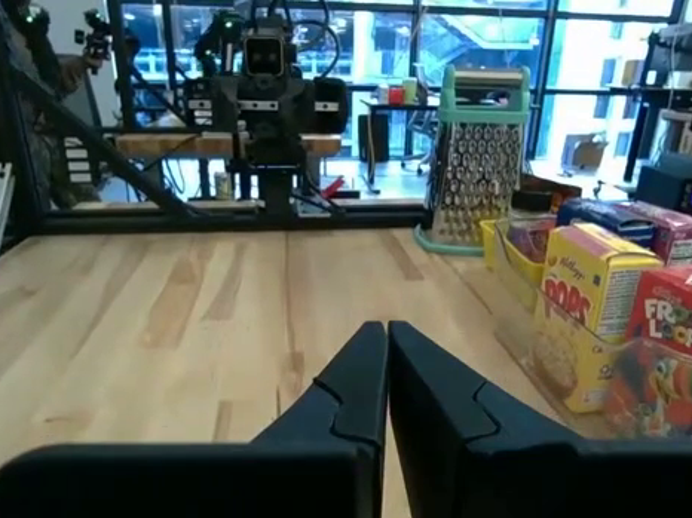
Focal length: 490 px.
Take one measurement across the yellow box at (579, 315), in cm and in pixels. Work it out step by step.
Actual span ≈ 6.9 cm
Opposite edges: (539, 298), (623, 335)
Span in pixels = √((623 - 539)² + (335 - 298)²) = 92 px
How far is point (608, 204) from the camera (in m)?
0.428
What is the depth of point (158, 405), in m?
0.363
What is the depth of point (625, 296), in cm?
31.8
